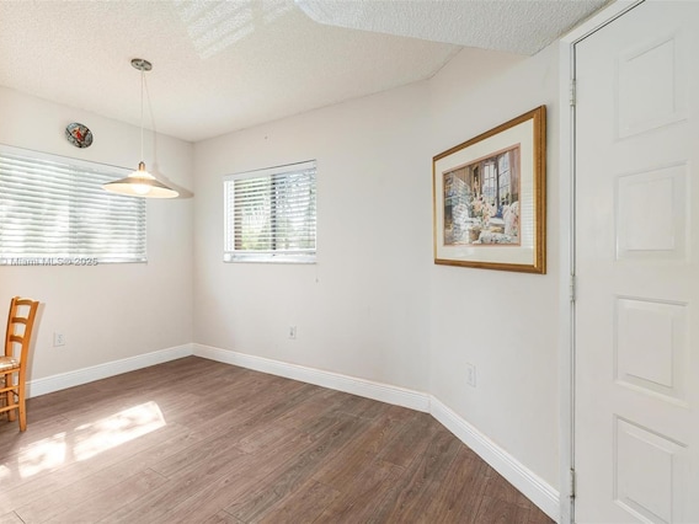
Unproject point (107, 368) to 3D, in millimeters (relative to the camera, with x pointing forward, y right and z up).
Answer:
(3419, -2547, -1118)

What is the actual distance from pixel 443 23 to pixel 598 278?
134 centimetres

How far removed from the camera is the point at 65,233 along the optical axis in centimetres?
314

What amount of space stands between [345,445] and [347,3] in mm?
2507

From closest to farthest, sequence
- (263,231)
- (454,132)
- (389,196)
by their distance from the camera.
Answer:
(454,132), (389,196), (263,231)

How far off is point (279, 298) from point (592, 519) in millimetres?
2847

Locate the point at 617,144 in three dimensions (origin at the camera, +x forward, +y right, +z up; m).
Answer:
(1.38, 1.05, 0.46)

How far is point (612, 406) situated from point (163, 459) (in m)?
2.41

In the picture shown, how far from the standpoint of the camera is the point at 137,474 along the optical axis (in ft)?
6.24

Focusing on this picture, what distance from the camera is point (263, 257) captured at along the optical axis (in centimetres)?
373

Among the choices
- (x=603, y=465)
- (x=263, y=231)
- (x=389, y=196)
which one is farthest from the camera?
(x=263, y=231)

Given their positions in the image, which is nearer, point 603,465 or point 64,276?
point 603,465

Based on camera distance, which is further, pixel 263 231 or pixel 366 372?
pixel 263 231

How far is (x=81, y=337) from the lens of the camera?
10.6 feet

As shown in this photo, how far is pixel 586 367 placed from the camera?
5.05ft

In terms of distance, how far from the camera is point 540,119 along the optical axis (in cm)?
172

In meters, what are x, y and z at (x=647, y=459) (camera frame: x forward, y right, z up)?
(1.30, 1.09, -0.73)

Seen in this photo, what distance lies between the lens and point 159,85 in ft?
9.08

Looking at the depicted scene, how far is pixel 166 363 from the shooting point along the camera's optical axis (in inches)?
154

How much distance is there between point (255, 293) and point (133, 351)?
4.93 feet

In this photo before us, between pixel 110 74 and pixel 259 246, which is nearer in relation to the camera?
pixel 110 74

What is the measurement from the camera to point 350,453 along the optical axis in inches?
86.1

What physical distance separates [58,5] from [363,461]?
3.21m
